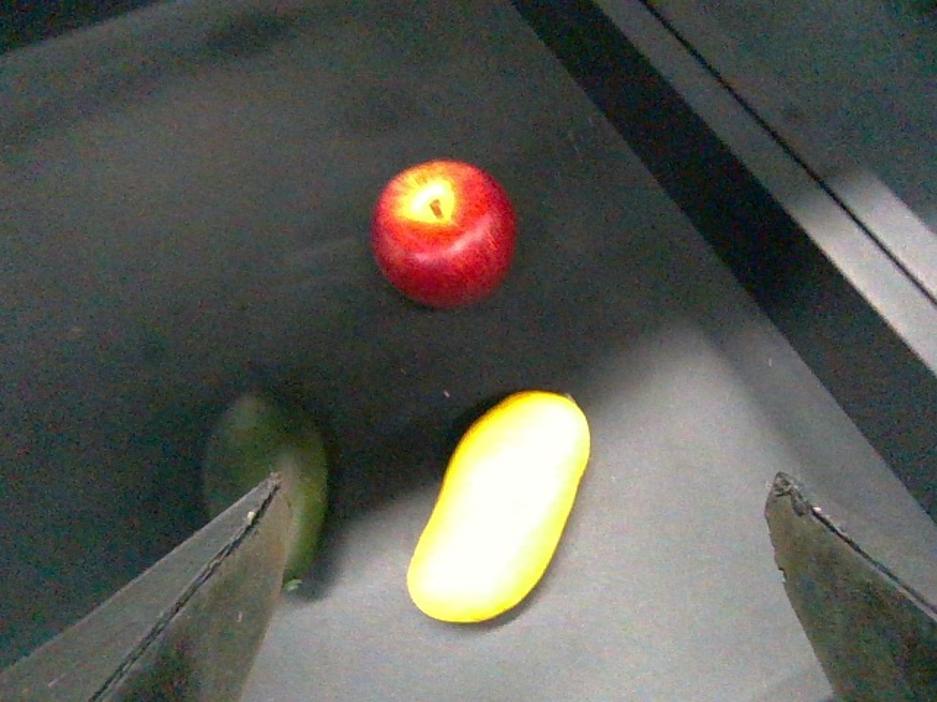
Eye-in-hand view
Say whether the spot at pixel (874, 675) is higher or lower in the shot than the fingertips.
Lower

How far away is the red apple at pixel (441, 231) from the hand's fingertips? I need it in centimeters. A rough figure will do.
Approximately 22 centimeters

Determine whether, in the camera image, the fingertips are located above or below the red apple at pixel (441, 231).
Below

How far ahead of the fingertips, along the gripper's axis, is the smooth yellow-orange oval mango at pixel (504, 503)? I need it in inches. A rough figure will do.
Approximately 5 inches

